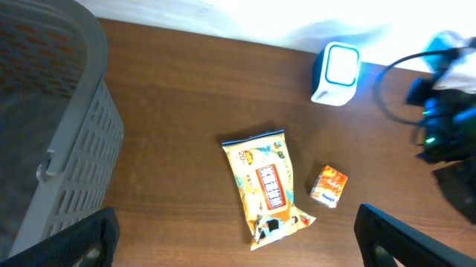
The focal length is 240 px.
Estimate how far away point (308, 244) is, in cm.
50.2
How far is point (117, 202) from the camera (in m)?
0.461
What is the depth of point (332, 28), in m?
0.552
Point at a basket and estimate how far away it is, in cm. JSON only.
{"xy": [56, 66], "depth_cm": 36.5}
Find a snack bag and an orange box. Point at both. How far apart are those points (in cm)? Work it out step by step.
Snack bag: at (256, 154), depth ≈ 49.8 cm
Orange box: at (326, 192), depth ≈ 51.3 cm
Gap in the image plane ≈ 17.0 cm
Depth gap = 51.3 − 49.8 = 1.5 cm
Straight-line distance = √(gap in the image plane² + depth gap²) = √(17.0² + 1.5²) = 17.1 cm
